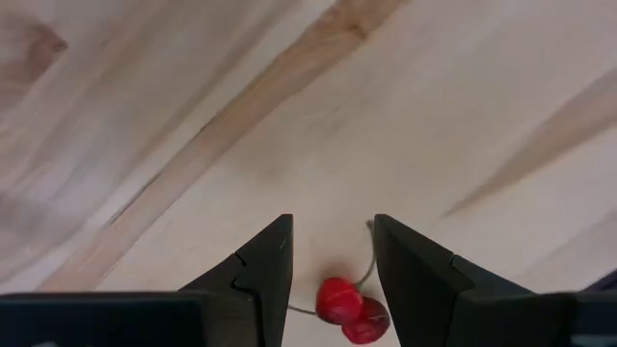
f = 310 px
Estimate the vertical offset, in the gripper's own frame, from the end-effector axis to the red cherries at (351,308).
5.0 cm down.
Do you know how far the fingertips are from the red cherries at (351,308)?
About 5.4 cm.
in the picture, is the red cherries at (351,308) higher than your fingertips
No.
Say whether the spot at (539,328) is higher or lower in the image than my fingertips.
Lower.
